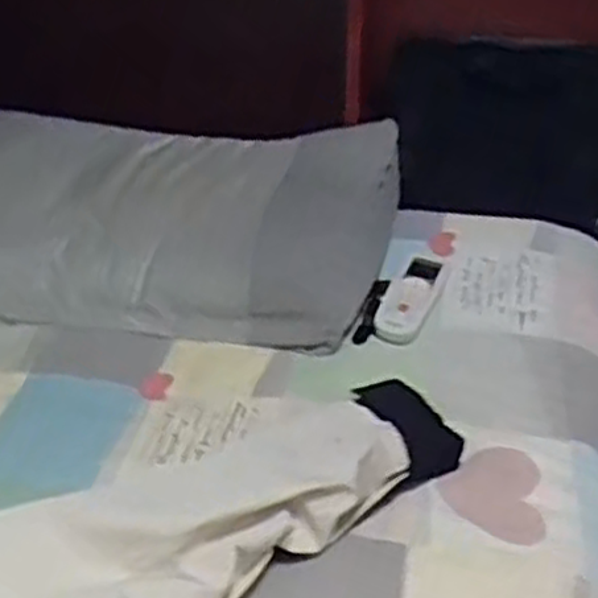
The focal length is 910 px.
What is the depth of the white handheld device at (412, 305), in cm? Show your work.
Opposite edges: (430, 258), (386, 342)
Actual size ≈ 10.9 cm
Apparent size = √((430 − 386)² + (342 − 258)²) = 95 px
Depth = focal length × actual size ÷ apparent size = 910 × 10.9 ÷ 95 = 104.4 cm
